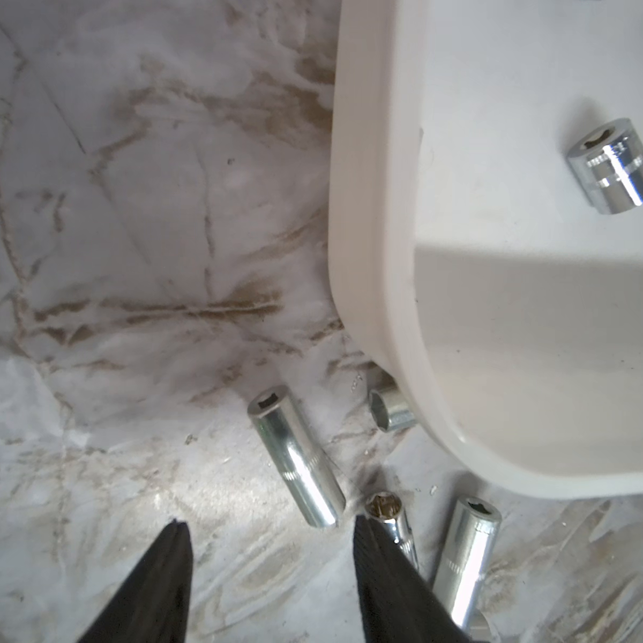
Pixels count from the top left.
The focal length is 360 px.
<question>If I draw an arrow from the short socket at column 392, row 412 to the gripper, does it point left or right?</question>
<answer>left</answer>
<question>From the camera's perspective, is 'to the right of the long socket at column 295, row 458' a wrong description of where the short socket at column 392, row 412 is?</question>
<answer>no</answer>
